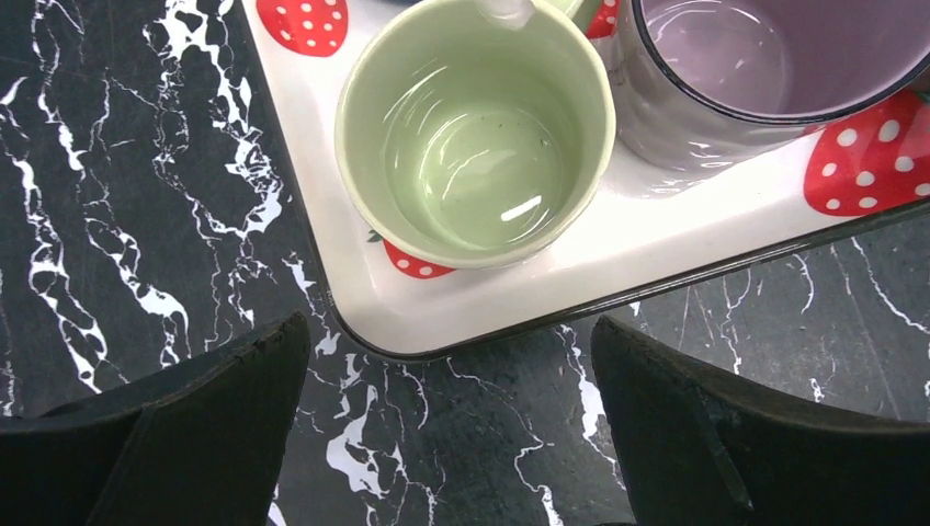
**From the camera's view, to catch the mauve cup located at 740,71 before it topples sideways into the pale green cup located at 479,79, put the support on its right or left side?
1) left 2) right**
1

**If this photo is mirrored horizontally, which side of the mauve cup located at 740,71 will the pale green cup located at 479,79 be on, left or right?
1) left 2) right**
2

